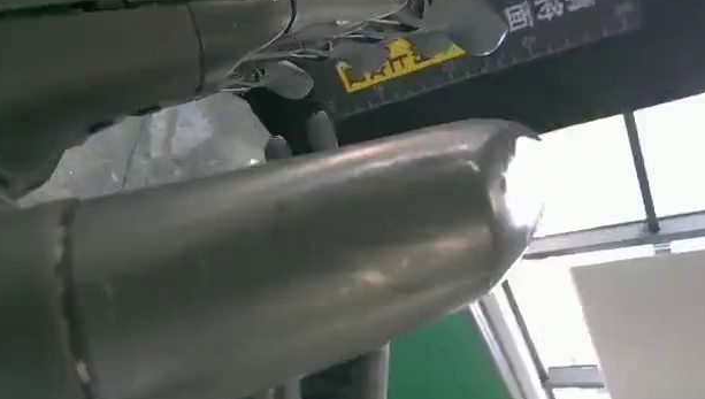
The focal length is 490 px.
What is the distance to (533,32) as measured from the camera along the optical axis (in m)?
0.226

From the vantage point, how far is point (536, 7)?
219 mm

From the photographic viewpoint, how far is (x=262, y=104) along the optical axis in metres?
0.302

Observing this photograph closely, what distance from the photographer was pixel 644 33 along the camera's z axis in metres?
0.211

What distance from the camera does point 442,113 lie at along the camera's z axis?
0.263 meters

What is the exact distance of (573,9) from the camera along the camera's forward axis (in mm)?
215

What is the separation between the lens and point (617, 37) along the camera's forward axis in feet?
0.707

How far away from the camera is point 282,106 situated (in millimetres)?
296
